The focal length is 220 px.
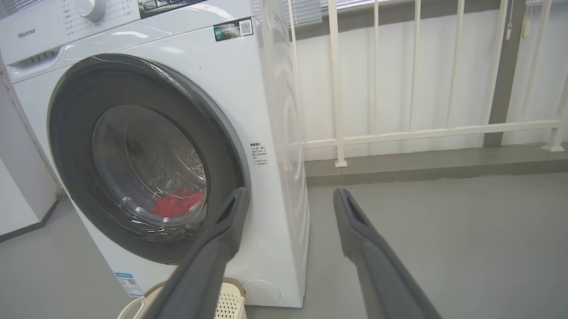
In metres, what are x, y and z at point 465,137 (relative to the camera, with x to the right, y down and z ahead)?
(0.921, -0.093, 1.032)

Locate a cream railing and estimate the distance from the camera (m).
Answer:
(337,88), 0.991 m

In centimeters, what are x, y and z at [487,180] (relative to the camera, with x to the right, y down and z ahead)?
(90.7, 10.3, 89.7)

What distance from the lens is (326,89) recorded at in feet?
3.448

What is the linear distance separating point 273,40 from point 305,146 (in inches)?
26.85

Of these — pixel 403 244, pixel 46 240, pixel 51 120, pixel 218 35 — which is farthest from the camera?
pixel 46 240

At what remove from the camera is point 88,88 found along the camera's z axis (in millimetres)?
389

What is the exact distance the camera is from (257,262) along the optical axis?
0.504 meters

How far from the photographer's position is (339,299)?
56.4 centimetres

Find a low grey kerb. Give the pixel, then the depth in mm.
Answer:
[421, 166], 988 mm

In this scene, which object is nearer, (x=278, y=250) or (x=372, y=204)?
(x=278, y=250)

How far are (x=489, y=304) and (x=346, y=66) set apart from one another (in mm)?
954

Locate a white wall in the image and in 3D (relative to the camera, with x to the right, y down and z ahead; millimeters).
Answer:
(395, 66), at (529, -408, 970)

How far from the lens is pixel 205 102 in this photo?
35.7 cm

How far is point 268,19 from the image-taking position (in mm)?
406

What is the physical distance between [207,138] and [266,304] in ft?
1.513

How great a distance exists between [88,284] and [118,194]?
1.863 feet

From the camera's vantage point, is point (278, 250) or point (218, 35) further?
point (278, 250)

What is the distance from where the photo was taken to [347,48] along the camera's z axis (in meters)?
0.979

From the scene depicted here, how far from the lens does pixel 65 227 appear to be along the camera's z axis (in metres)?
1.220
